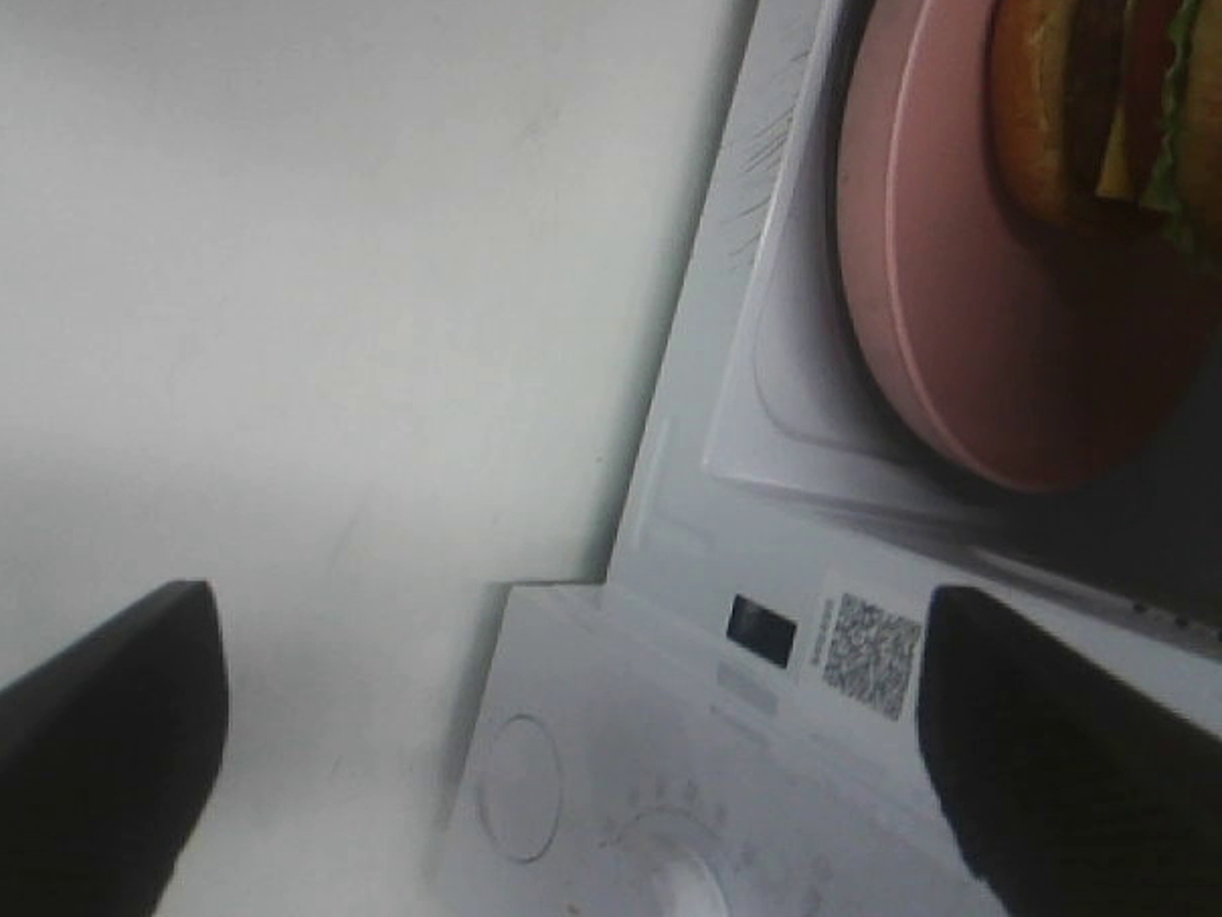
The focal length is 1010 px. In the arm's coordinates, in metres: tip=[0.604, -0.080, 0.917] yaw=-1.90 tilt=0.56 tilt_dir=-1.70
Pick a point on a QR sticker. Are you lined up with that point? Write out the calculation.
QR sticker: pixel (868, 652)
Spot straight below the gripper: (219, 373)
Error right in the picture ≈ 0.090 m
Error up in the picture ≈ -0.040 m
Picture right, in the arm's axes = (cos(yaw), sin(yaw)) = (cos(-1.90), sin(-1.90)) = (-0.323, -0.946)
Picture up, in the arm's axes = (-sin(yaw), cos(yaw)) = (0.946, -0.323)
Move = error right · picture right + error up · picture up = 0.090 · (-0.323, -0.946) + (-0.040) · (0.946, -0.323) = (-0.067, -0.072) m
New position = tip + move = (0.604, -0.080) + (-0.067, -0.072) = (0.537, -0.152) m
Distance to move = √((-0.067)² + (-0.072)²) = 0.098 m
Lined up (within 0.02 m)? 0.098 ≥ 0.02, so no
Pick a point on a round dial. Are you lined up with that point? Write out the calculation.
Round dial: pixel (518, 788)
Spot straight below the gripper: (219, 373)
Error right in the picture ≈ 0.061 m
Error up in the picture ≈ -0.117 m
Picture right, in the arm's axes = (cos(yaw), sin(yaw)) = (cos(-1.90), sin(-1.90)) = (-0.323, -0.946)
Picture up, in the arm's axes = (-sin(yaw), cos(yaw)) = (0.946, -0.323)
Move = error right · picture right + error up · picture up = 0.061 · (-0.323, -0.946) + (-0.117) · (0.946, -0.323) = (-0.130, -0.020) m
New position = tip + move = (0.604, -0.080) + (-0.130, -0.020) = (0.474, -0.100) m
Distance to move = √((-0.130)² + (-0.020)²) = 0.132 m
Lined up (within 0.02 m)? 0.132 ≥ 0.02, so no
